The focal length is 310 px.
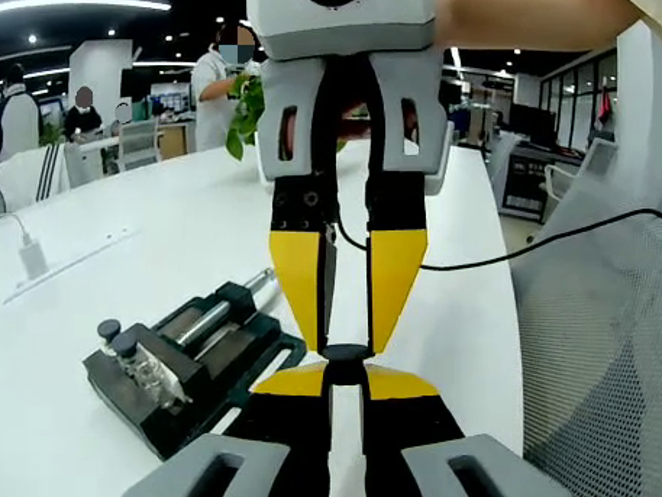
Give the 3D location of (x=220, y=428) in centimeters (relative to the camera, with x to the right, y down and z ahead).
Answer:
(-7.5, 12.2, 17.2)

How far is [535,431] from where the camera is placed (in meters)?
0.18

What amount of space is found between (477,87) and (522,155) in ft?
11.00

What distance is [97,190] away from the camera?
714 millimetres

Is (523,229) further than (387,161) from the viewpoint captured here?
Yes

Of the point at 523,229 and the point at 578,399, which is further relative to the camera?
the point at 523,229

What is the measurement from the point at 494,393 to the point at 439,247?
26.8 centimetres

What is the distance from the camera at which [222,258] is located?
15.43 inches

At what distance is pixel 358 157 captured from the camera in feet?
3.48

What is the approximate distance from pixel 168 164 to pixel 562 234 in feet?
3.93

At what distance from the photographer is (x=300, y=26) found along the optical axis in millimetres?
97

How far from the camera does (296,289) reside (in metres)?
0.11

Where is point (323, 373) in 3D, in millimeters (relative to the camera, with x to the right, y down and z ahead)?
(-3, 43, 100)

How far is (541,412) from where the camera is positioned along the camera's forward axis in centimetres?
18.7

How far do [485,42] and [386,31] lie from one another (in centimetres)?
12.4

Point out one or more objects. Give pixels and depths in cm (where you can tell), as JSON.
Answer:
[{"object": "rubber stopper", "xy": [344, 355], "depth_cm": 11.2}, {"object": "grey mesh chair", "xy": [648, 376]}, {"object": "vise", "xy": [213, 368], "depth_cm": 19.2}]

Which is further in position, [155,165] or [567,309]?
[155,165]

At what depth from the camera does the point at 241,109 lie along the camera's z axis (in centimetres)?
69.0
